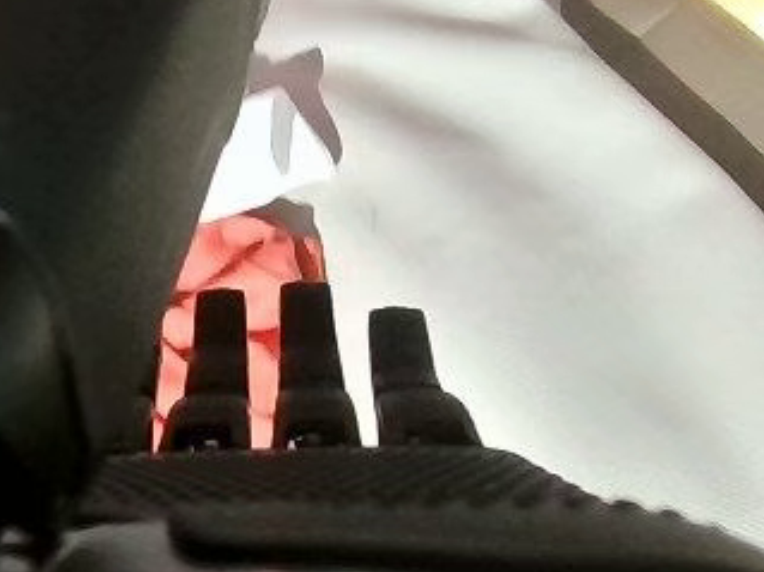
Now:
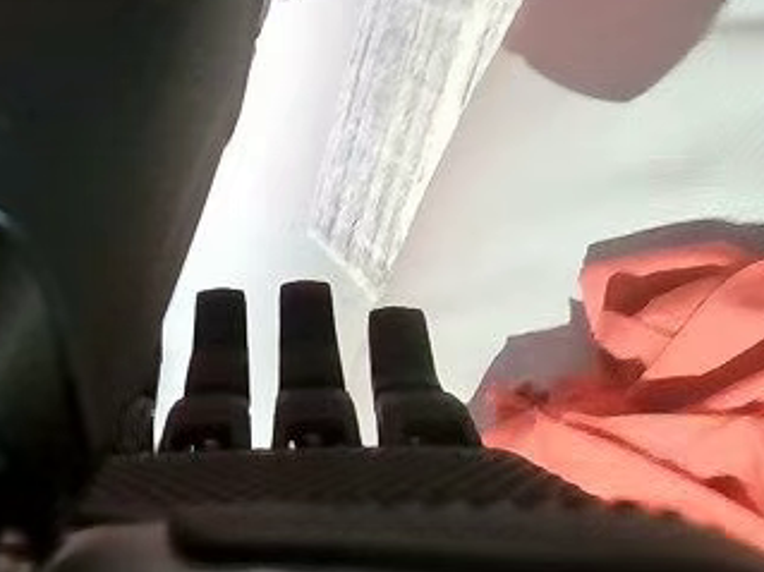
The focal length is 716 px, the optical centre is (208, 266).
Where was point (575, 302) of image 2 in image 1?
hidden
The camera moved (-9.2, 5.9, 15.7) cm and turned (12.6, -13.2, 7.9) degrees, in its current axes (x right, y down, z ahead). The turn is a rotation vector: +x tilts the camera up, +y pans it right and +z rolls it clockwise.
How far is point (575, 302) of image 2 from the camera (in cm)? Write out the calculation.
In image 1: hidden, so can't triangulate
Estimated depth ≈ 37.3 cm
